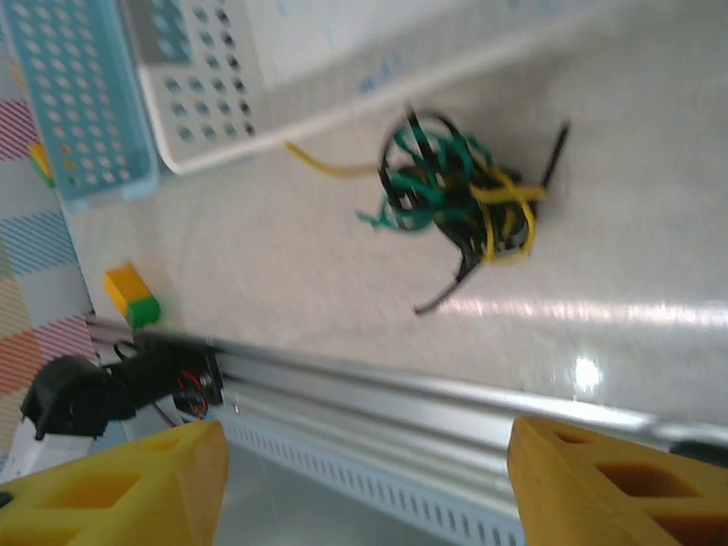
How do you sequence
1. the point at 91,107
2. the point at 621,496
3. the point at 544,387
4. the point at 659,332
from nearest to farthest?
the point at 621,496, the point at 659,332, the point at 544,387, the point at 91,107

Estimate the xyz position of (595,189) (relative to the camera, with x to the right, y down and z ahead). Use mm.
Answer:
(105, -38, 196)

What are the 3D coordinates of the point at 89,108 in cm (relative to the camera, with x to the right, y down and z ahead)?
(-25.9, -16.0, 42.6)

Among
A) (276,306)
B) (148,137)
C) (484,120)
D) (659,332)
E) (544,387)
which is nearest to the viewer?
(659,332)

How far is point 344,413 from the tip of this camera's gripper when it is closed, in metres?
0.281

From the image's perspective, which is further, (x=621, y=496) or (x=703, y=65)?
(x=703, y=65)

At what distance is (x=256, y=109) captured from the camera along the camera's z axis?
30.8 centimetres

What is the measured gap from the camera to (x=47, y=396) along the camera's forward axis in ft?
1.409

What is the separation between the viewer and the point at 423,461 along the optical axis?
0.317m

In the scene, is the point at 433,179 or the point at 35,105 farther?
the point at 35,105

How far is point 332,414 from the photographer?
1.225ft

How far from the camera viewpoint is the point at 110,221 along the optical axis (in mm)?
566

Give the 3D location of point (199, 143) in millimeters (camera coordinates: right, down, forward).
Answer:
(-100, -82, 279)

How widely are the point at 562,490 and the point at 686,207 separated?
15.9 centimetres

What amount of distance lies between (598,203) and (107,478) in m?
0.204

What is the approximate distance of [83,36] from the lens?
0.420 meters

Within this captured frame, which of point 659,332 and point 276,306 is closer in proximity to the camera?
point 659,332

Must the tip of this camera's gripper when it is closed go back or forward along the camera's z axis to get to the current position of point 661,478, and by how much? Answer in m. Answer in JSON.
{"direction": "back", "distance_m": 0.025}

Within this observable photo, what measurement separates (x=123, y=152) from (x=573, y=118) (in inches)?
16.57

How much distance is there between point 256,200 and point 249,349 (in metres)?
0.153

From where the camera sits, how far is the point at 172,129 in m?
0.270

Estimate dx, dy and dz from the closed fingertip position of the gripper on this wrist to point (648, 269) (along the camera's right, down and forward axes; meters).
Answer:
(0.124, -0.037, 0.099)

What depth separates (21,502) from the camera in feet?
0.205

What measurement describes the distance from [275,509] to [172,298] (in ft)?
0.874

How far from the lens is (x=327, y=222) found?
312 millimetres

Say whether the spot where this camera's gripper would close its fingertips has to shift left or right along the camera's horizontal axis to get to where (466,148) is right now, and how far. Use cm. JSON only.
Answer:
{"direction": "right", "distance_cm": 4.1}

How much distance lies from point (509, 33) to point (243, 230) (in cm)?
25.6
